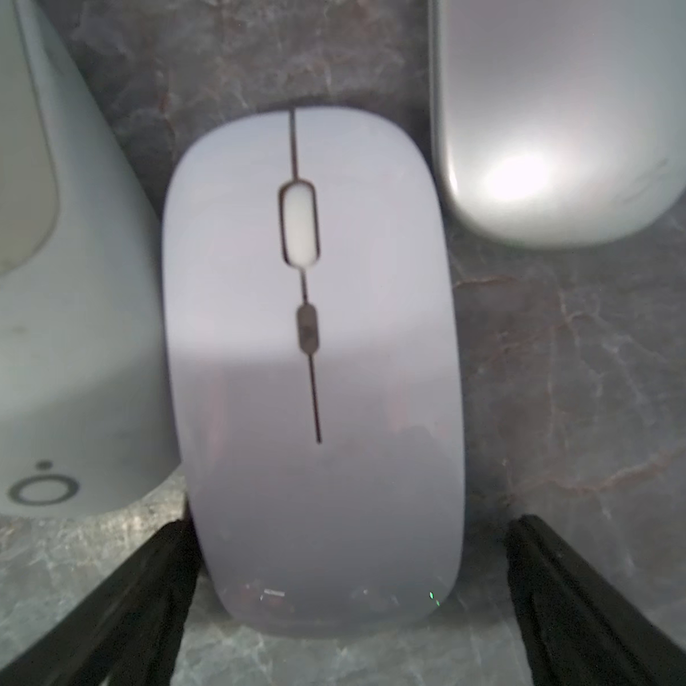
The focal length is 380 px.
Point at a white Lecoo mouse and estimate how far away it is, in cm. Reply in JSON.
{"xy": [308, 284], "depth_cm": 7.4}
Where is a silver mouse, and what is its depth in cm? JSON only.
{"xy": [575, 89], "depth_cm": 7.4}
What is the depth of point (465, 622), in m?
0.104
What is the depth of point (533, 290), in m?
0.097
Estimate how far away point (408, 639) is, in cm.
10.4
